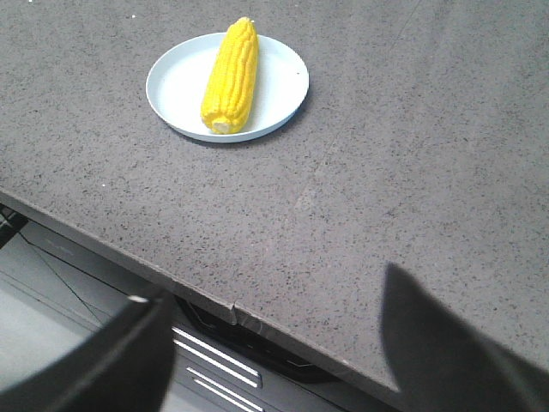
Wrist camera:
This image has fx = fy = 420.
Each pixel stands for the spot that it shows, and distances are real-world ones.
The estimated distance from the spot at column 389, row 222 to the spot at column 200, row 140 is 214 millimetres.
In camera coordinates, the spot at column 200, row 140 has a depth of 456 millimetres.
The range from the camera to the spot at column 166, row 249 is 374 millimetres.
The spot at column 161, row 281 lies at a distance from the spot at column 225, row 86 of about 206 millimetres.
